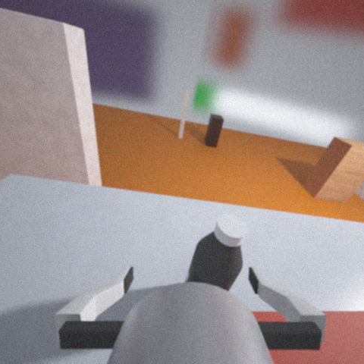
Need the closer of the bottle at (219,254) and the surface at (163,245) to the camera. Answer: The bottle at (219,254)
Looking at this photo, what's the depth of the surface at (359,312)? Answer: Around 26.8 centimeters
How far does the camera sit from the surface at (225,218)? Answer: Around 17.4 centimeters
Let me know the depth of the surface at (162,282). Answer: Around 27.3 centimeters
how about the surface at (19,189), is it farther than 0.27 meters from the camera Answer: Yep
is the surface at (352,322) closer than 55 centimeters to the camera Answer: Yep
